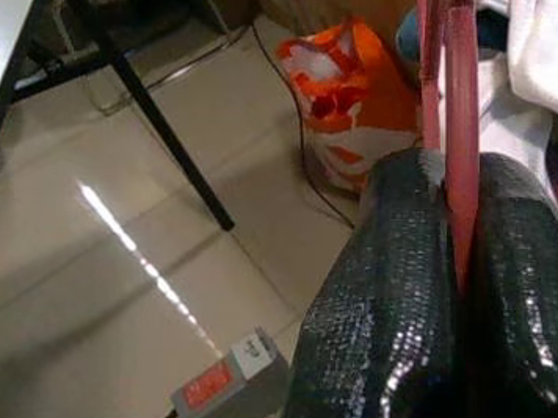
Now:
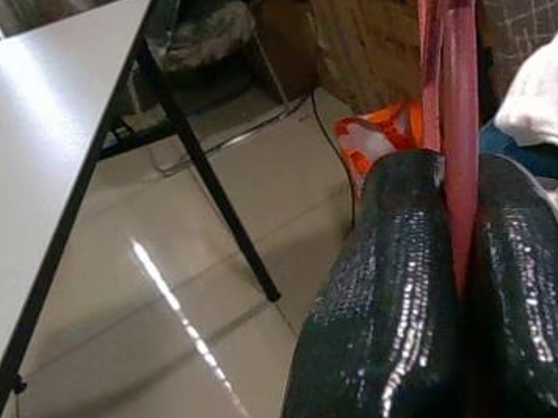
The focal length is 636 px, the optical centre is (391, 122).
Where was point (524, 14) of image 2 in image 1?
out of view
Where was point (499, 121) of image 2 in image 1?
out of view
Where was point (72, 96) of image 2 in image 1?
out of view
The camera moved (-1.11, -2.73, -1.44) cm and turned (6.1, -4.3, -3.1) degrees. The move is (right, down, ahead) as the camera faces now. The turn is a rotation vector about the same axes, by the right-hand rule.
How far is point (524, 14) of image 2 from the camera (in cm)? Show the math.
In image 1: out of view, so can't triangulate
Depth ≈ 58.1 cm
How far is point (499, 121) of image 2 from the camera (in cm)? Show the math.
In image 1: out of view, so can't triangulate
Depth ≈ 32.7 cm
